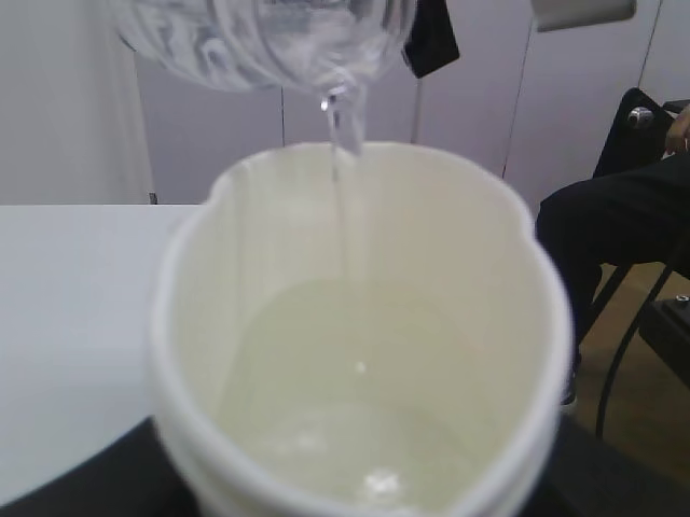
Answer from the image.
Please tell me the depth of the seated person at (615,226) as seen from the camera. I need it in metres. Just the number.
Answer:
1.01
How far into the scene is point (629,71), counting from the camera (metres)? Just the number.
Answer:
1.71
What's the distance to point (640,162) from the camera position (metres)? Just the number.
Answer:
1.15
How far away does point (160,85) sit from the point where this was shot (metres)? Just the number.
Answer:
1.40
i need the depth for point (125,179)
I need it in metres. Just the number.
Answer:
1.32
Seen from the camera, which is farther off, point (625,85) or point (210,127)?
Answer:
point (625,85)
